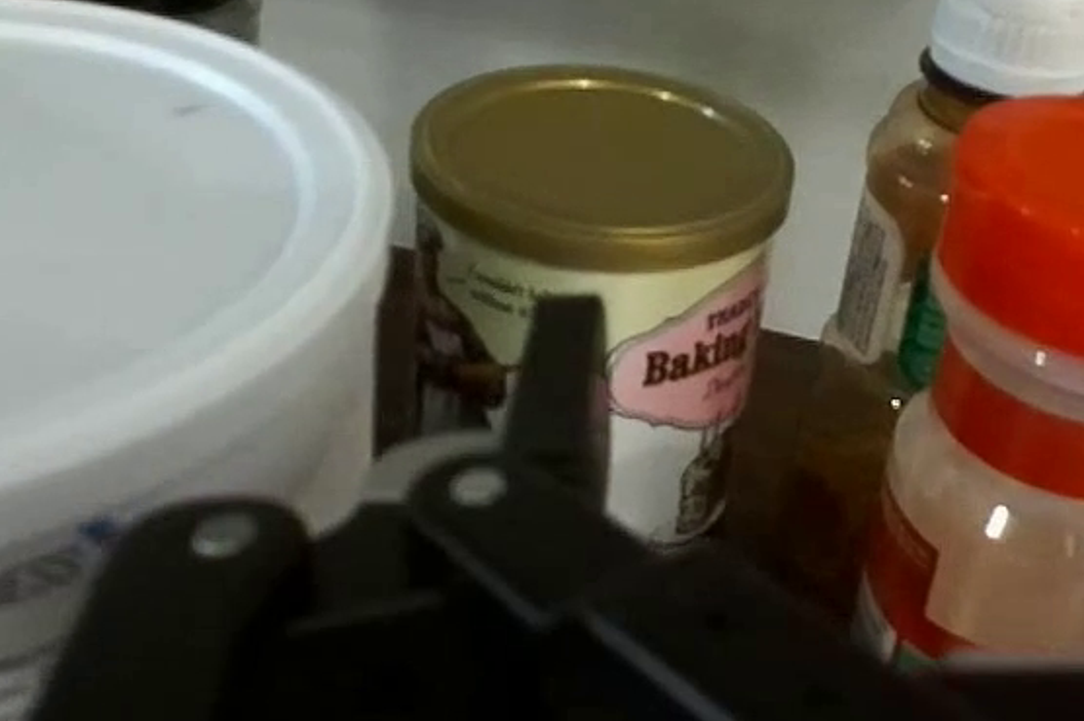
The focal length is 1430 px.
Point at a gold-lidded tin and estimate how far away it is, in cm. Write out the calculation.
Pixel: (599, 172)
Edges: (419, 257), (756, 330)
Size in the image = √((756 − 419)² + (330 − 257)²) = 345 px
Actual size ≈ 6.2 cm
Distance = focal length × actual size ÷ size in the image = 1430 × 6.2 ÷ 345 = 25.7 cm
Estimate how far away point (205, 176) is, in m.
0.16
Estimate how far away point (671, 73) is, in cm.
49.5
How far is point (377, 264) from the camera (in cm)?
14.8
